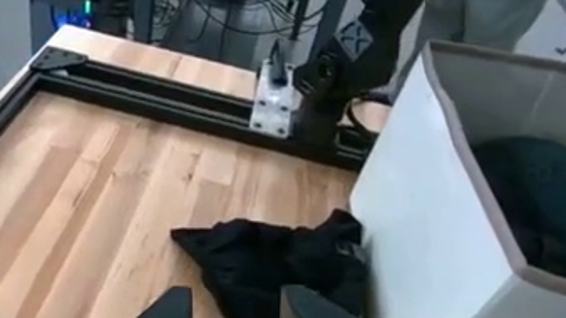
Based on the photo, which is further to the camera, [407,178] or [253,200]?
[253,200]

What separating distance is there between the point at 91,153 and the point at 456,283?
42.7 cm

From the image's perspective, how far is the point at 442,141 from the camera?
1.485 ft

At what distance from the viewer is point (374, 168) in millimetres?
602

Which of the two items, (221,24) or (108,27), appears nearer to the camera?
(108,27)

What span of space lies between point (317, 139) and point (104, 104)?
282mm

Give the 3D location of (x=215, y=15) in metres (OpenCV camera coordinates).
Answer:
(-0.334, -0.681, 2.661)

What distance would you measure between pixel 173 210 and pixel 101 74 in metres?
0.261

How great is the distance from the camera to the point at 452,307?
1.253 feet

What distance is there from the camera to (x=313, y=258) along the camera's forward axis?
19.87 inches

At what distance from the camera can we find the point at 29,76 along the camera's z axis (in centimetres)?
68.5

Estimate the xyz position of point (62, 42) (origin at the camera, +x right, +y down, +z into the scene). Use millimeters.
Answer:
(-324, -174, 779)

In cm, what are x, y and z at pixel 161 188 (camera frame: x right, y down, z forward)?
(-13.9, 3.3, 60.9)

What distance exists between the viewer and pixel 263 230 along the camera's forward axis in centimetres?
53.6

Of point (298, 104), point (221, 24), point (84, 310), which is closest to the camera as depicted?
point (84, 310)

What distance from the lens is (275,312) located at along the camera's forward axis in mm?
478

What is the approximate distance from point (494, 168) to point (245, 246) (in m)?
0.267

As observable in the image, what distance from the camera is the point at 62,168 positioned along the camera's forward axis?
0.591 m

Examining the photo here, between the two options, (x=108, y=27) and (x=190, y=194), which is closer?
(x=190, y=194)

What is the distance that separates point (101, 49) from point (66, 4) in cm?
107.3

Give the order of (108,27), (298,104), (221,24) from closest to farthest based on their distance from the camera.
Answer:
(298,104)
(108,27)
(221,24)

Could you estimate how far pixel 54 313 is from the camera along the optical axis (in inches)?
17.57

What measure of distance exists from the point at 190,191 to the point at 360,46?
9.65 inches
